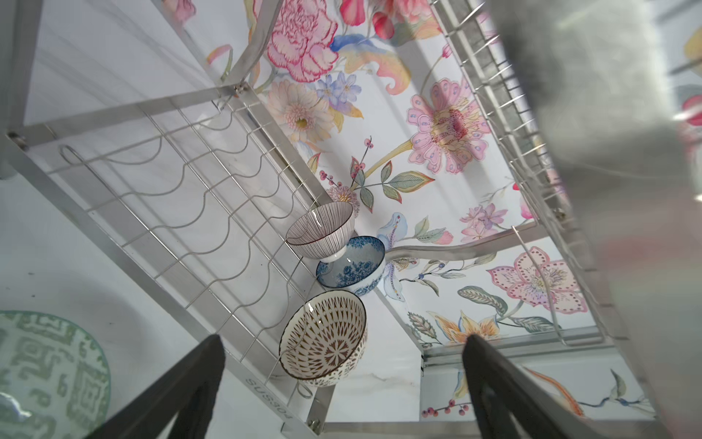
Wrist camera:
Length of the straight line joining the brown lattice bowl near [323, 338] and the spot at pixel [197, 208] in centimetres? Reply in plain English.
Answer: Just about 22.7cm.
Tell me by how much the spot at pixel [479, 237] is farther from the camera than the brown lattice bowl near [323, 338]. (in centimetres) Reply in plain English.
Answer: The gap is 15.5cm.
Would the spot at pixel [222, 193] be more than 10cm from the camera in this shot?
Answer: yes
The spot at pixel [524, 304] vs the spot at pixel [89, 70], which is nearer the lens? Reply in plain English.
Answer: The spot at pixel [89, 70], by the look of it.
Find the distance between the spot at pixel [89, 22] and the camera. (in centimetres) Reply in plain English.
Answer: 31.3cm, roughly.
Can you see whether the spot at pixel [298, 22] or the spot at pixel [197, 208] is farther from the camera? Reply in plain English.
Answer: It would be the spot at pixel [298, 22].
